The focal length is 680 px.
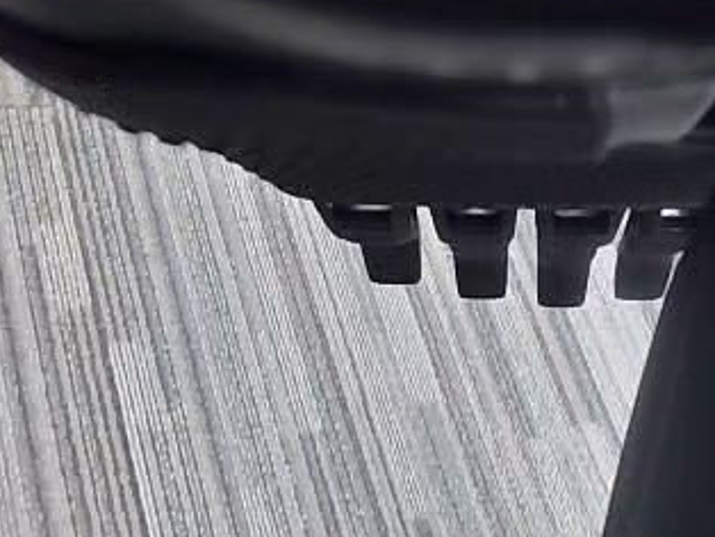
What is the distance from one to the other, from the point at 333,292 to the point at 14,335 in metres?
0.238

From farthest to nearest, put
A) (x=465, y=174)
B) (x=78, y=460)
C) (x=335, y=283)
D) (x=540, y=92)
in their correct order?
(x=335, y=283)
(x=78, y=460)
(x=465, y=174)
(x=540, y=92)

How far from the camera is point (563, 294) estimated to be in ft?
0.552

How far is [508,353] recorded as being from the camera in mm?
650

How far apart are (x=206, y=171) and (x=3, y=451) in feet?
0.935

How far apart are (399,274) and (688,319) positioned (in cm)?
13.5

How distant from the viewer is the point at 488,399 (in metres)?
0.618

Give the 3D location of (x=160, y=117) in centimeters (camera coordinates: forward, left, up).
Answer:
(6.5, 1.6, 1.2)

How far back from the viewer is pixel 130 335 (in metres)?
0.589

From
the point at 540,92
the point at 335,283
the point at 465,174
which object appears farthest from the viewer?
the point at 335,283

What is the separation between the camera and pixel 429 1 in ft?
0.163

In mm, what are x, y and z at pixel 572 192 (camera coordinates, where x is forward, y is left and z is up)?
(76, -24, 9)

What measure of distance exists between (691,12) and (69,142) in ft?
2.228

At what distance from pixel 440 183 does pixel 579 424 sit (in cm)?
60.4

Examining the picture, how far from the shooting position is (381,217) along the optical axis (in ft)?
0.424

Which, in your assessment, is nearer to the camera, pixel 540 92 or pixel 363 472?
pixel 540 92

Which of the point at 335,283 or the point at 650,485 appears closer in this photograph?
the point at 650,485

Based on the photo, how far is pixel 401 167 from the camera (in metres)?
0.072

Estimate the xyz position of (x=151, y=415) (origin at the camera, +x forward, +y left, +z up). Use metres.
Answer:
(0.558, 0.153, -0.114)

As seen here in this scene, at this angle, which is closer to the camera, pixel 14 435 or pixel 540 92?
pixel 540 92

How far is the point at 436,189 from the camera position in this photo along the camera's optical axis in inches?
3.19

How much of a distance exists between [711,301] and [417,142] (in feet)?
0.096

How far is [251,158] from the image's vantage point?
7.4 centimetres
